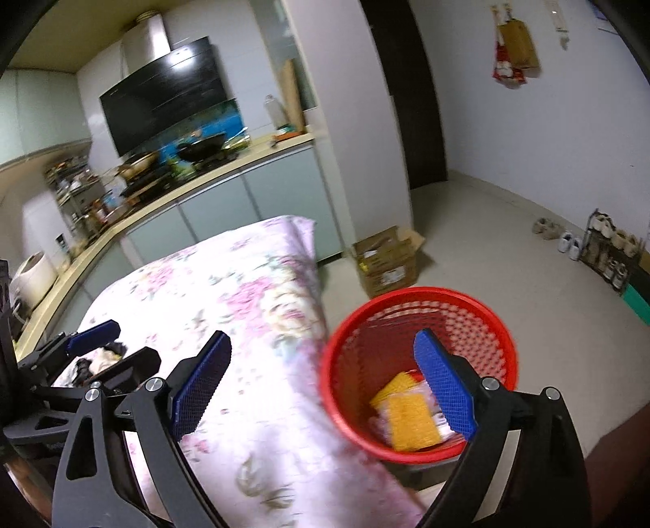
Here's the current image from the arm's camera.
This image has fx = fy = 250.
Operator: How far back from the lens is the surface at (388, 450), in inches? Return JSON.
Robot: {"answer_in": 6.3}
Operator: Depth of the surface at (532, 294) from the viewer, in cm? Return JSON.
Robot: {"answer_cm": 88.4}
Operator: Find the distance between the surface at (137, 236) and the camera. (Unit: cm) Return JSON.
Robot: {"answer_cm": 107.0}
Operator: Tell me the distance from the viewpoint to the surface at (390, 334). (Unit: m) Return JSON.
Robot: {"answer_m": 0.320}
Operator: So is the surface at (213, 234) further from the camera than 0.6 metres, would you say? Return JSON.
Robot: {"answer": true}
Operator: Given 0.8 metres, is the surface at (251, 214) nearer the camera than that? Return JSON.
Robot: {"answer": false}
